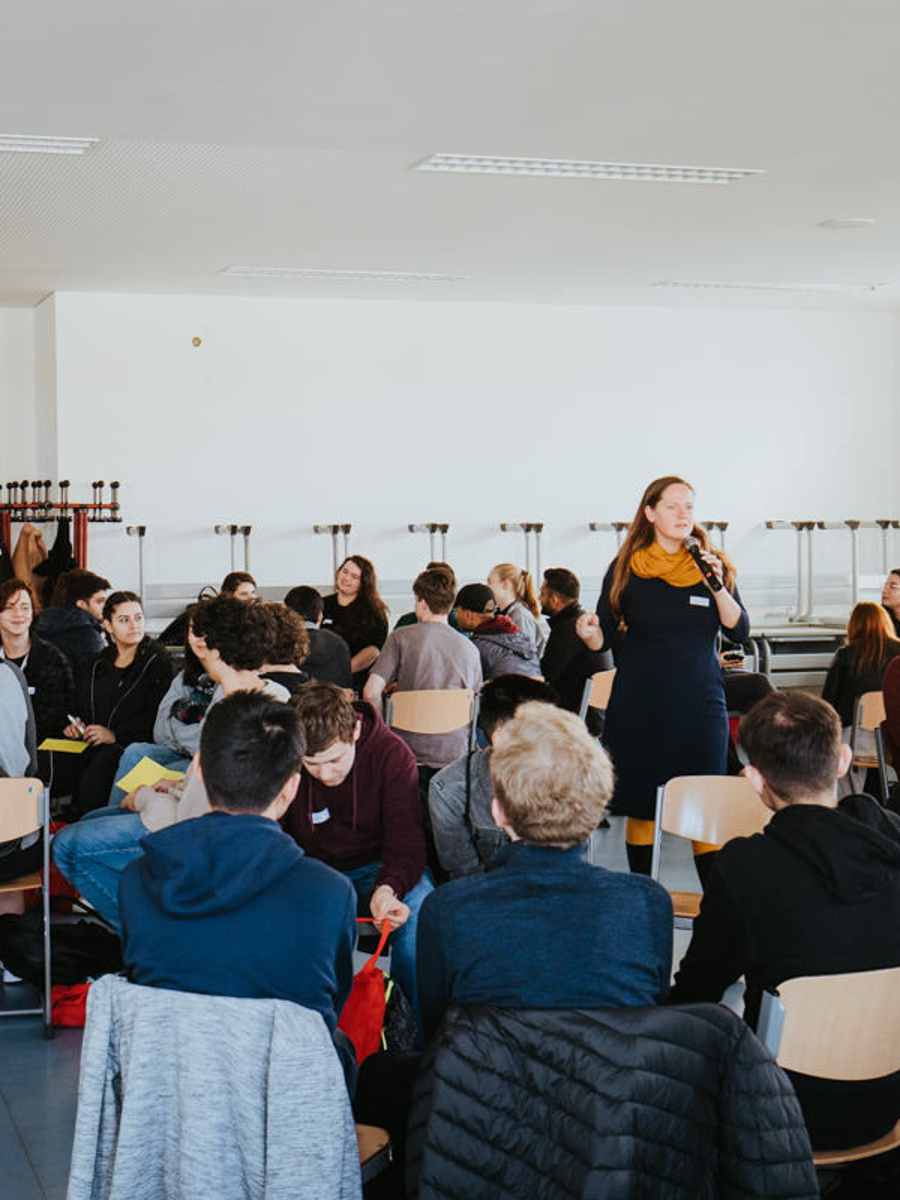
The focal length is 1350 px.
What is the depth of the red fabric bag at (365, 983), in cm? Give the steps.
Edge pixels: (378, 920), (364, 1060)
Physical size ≈ 29.9 cm
Size in pixels = √((378 - 364)² + (1060 - 920)²) = 141 px
Distance from the camera = focal length · physical size / size in pixels = 1350 · 29.9 / 141 = 286.3 cm
